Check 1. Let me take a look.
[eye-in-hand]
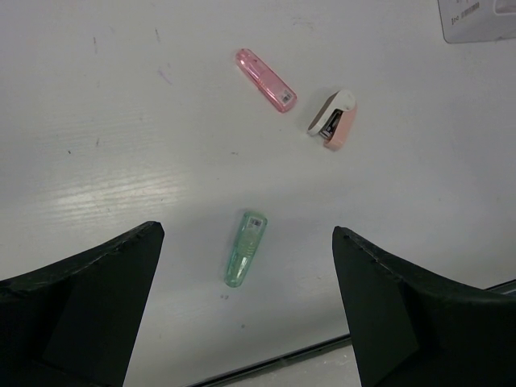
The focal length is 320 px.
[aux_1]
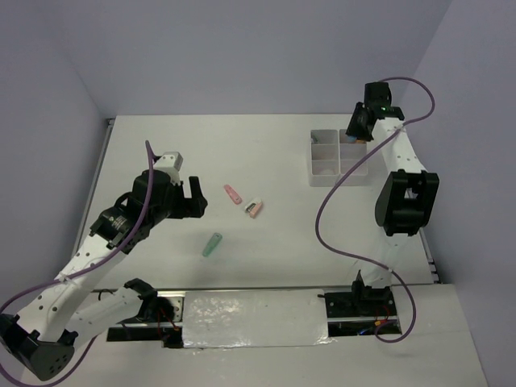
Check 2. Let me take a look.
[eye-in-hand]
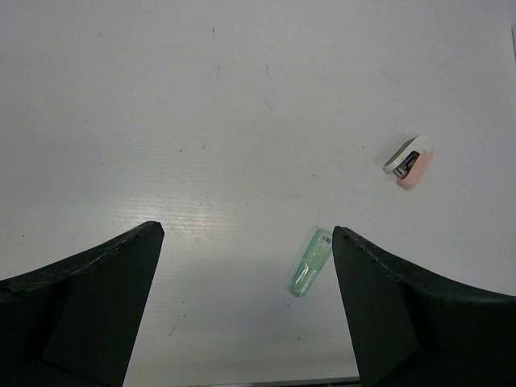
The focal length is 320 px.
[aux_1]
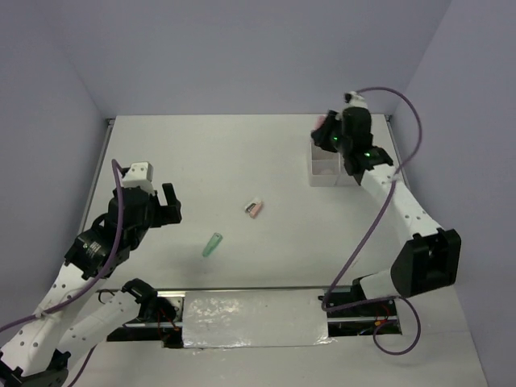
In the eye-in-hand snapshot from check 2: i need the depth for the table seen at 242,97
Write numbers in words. forty centimetres
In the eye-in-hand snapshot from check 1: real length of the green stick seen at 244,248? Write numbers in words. nine centimetres
